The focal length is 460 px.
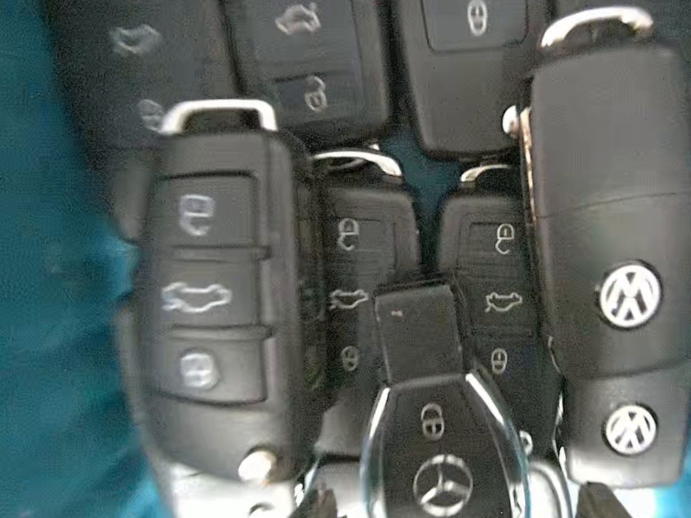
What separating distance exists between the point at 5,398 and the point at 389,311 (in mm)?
72

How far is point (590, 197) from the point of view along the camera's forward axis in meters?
0.08

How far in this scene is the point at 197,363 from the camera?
9.5 centimetres

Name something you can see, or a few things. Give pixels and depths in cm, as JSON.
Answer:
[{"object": "car key", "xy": [445, 490], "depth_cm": 8.9}]

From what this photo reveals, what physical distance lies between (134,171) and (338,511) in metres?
0.08

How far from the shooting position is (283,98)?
0.10m

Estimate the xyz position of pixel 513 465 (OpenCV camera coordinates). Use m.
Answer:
(0.033, 0.038, 0.086)

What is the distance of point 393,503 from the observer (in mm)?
93

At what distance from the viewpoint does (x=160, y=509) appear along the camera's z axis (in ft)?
0.44

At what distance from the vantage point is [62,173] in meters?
0.12

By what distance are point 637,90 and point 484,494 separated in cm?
7.8

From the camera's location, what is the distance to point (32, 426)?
108 mm

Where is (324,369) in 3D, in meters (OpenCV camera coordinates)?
(-0.003, 0.023, 0.105)

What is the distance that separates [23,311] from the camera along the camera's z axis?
0.353 ft

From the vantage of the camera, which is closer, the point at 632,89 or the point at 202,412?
the point at 632,89

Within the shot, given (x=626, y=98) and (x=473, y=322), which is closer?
(x=626, y=98)
